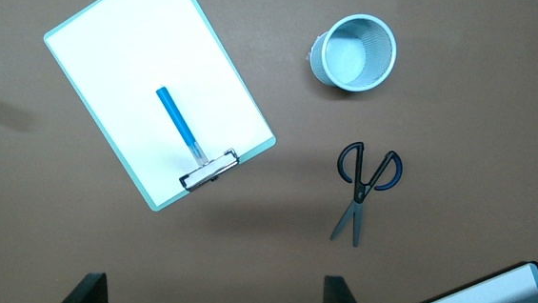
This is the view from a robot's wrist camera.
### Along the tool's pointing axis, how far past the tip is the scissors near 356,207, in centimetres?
39.1 cm

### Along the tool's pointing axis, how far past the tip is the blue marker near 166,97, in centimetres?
38.4 cm

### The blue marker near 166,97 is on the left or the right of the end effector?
left

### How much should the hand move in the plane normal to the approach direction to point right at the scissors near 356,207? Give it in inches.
7.4 in right, then 2.8 in down

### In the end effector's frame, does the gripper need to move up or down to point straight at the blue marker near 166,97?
up

